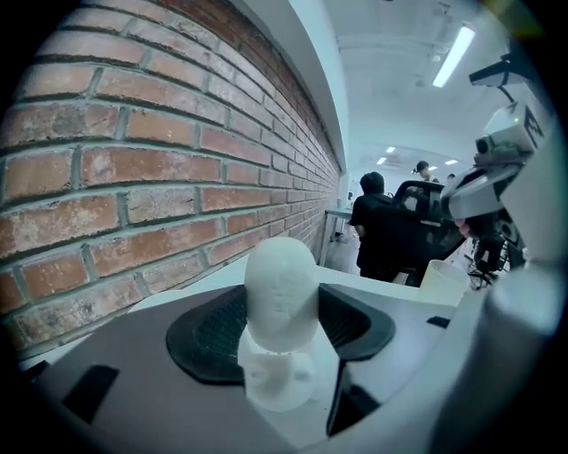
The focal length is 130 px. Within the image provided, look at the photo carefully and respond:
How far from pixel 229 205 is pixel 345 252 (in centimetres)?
230.9

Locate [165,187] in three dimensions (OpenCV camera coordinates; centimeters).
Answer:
(-17.5, -5.4, 15.6)

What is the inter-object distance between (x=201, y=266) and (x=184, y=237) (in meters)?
0.073

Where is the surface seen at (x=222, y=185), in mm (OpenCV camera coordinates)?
(-125, -77, 251)

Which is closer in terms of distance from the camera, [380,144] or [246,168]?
[246,168]

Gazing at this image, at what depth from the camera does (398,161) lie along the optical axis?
10.154 ft

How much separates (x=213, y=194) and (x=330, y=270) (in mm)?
298

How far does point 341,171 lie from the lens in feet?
8.370

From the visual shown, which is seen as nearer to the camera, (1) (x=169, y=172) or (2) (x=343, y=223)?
(1) (x=169, y=172)

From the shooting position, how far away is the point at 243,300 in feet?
0.279

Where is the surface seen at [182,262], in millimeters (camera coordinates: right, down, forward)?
(-177, 67, 196)

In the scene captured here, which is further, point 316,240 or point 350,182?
point 350,182

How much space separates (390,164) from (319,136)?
156.26 inches

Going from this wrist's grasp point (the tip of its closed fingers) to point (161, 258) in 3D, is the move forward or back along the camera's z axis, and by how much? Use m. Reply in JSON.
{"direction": "forward", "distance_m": 0.052}

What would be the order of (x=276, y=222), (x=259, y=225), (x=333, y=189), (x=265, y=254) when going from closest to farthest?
(x=265, y=254)
(x=259, y=225)
(x=276, y=222)
(x=333, y=189)

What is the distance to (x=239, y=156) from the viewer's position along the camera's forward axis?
0.273m

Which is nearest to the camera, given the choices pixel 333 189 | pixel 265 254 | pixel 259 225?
pixel 265 254

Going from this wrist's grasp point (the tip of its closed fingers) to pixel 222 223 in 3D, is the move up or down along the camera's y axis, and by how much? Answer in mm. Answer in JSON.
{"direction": "up", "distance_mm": 55}

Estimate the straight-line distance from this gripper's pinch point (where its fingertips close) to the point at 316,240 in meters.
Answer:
1.152

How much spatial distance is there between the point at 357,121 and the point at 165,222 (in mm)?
3488

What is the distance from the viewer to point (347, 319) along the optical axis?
0.061m

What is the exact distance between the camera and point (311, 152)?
2.305ft

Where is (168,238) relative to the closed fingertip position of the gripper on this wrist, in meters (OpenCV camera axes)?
(-0.189, -0.029, 0.061)

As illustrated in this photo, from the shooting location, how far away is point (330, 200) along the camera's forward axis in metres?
1.685

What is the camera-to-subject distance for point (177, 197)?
17.7cm

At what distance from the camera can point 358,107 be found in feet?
6.929

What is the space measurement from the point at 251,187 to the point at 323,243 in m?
1.368
